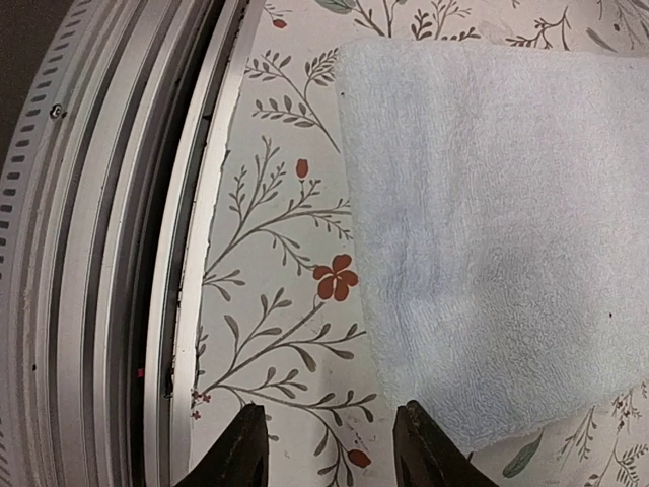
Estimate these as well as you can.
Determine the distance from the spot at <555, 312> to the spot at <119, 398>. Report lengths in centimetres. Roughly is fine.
Straight line: 21 centimetres.

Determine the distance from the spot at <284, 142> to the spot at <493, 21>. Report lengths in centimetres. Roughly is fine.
Straight line: 14 centimetres.

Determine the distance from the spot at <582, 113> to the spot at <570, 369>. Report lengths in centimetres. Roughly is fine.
Straight line: 12 centimetres.

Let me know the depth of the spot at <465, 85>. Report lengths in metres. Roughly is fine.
It's about 0.13 metres away.

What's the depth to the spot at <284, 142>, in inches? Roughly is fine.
The depth is 6 inches.

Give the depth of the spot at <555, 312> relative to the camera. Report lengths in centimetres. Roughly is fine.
The camera is 12 centimetres from the spot at <555, 312>.

